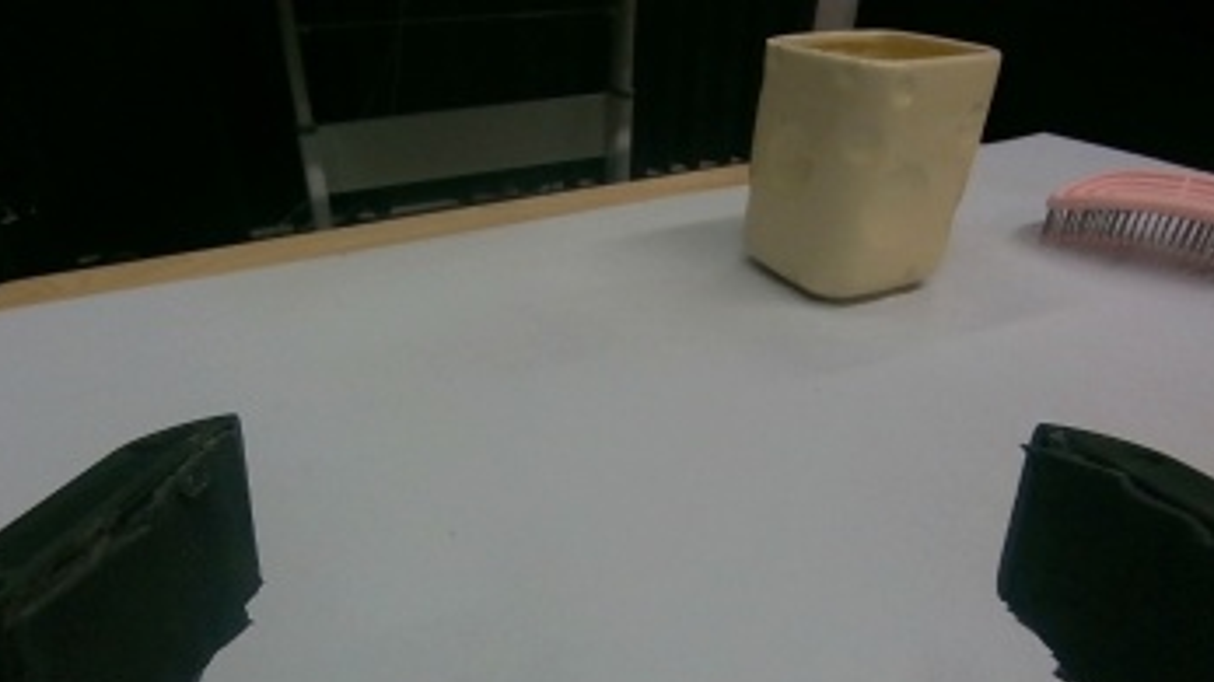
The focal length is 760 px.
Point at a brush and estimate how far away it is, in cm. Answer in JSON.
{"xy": [1187, 218], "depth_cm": 40.2}
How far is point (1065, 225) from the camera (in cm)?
45.0
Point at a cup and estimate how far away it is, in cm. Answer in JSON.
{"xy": [869, 162], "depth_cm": 33.0}
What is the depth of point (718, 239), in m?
0.45
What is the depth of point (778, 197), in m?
0.38
